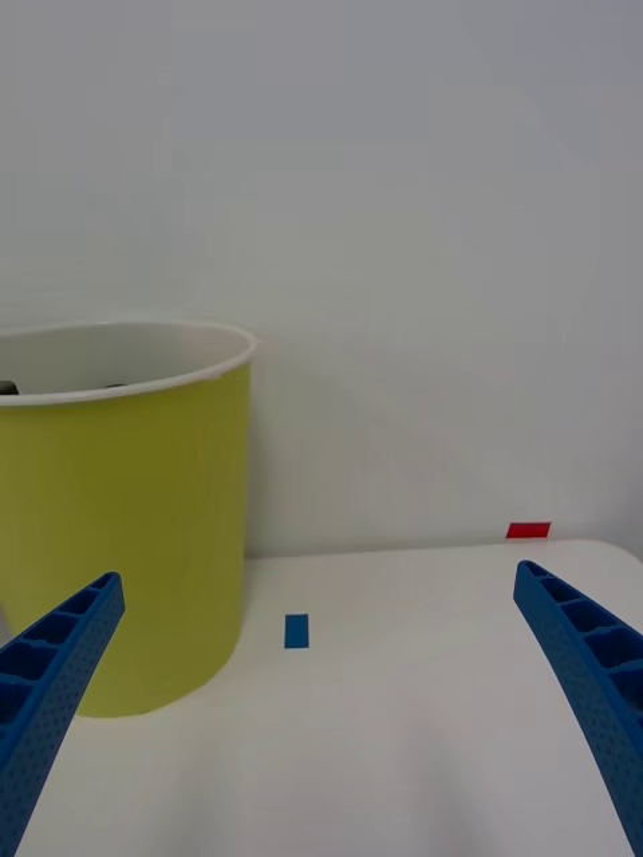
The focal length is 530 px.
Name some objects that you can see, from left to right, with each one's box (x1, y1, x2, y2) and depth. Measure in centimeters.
yellow-green bucket: [0, 323, 256, 716], 26.0 cm
blue rectangular tape: [284, 613, 309, 648], 41.1 cm
red tape piece: [505, 522, 551, 540], 53.6 cm

